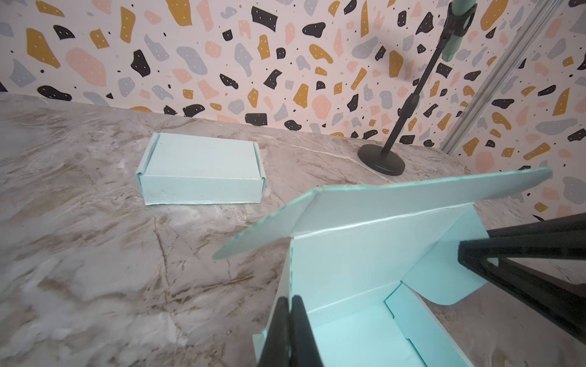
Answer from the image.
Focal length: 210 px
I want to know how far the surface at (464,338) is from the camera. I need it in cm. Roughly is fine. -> 23 cm
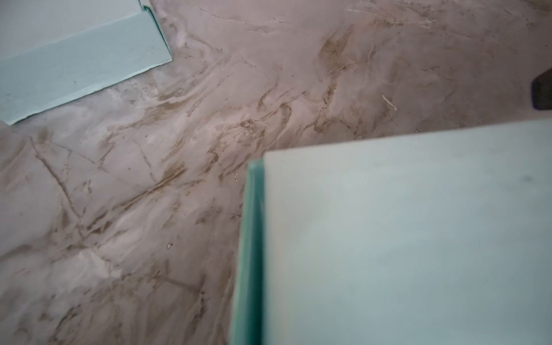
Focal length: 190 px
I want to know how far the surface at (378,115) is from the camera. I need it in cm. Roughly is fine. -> 17 cm
